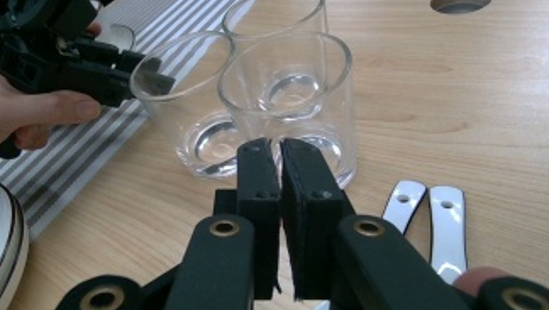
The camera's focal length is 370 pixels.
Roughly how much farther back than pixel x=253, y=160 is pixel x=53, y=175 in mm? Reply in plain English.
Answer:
Pixel x=53, y=175 is 231 millimetres farther back.
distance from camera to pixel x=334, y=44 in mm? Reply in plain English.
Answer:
204 millimetres from the camera.
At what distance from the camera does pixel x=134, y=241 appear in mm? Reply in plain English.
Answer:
252 millimetres from the camera.
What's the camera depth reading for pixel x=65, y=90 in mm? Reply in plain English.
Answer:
I'd estimate 245 millimetres.
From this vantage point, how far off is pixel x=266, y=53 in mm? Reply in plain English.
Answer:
Approximately 229 millimetres.
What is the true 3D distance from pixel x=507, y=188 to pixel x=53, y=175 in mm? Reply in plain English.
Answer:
Just about 352 millimetres.
